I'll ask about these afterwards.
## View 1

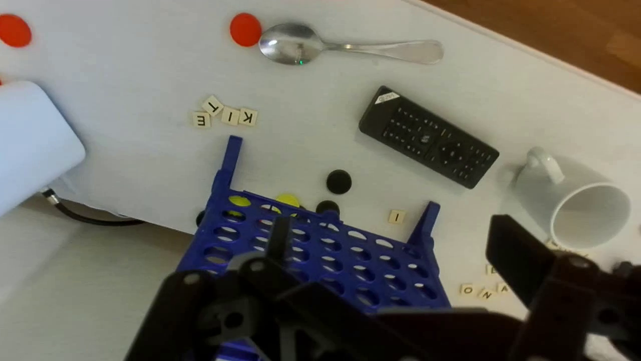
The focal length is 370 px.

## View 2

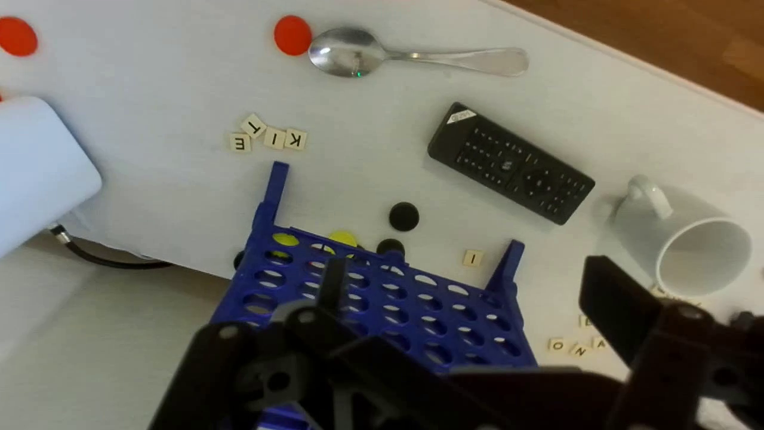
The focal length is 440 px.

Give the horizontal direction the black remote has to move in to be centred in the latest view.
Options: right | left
left
